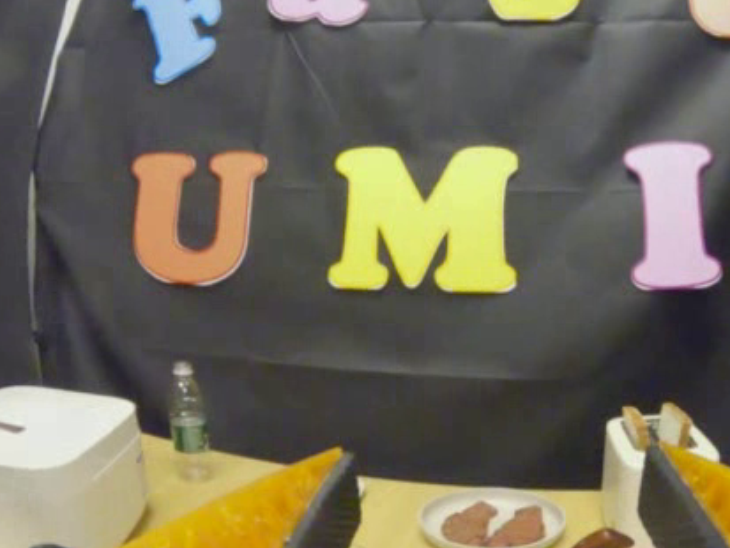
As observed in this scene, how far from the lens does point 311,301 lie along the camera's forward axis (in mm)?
1094

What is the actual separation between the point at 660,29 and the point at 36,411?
4.322 ft

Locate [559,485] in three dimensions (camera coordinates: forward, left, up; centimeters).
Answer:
(92.7, -33.6, -45.0)

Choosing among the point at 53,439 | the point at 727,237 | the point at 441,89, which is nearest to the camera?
the point at 53,439

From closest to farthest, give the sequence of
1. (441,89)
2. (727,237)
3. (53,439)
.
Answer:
1. (53,439)
2. (727,237)
3. (441,89)

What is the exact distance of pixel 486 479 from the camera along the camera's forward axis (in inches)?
38.20

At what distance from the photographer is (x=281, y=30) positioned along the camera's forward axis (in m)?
1.14

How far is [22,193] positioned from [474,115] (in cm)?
101.7

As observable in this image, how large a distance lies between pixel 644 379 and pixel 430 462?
43.2 centimetres

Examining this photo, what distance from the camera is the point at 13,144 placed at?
1078mm

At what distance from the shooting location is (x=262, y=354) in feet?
3.65

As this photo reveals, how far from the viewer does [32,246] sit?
1.14 meters

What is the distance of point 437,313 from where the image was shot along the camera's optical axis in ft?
3.35

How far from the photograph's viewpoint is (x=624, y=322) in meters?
0.91

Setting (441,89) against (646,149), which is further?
(441,89)

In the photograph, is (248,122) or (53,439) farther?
(248,122)

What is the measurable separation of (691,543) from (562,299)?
2.953 ft

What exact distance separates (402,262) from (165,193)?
53.4cm

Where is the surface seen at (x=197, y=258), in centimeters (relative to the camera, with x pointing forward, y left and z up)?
(113.4, 35.1, 3.0)

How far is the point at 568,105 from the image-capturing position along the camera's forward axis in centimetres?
98.3

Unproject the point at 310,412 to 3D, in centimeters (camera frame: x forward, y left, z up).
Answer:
(108.0, 11.6, -30.8)

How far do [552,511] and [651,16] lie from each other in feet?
3.49

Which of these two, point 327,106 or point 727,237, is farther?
point 327,106
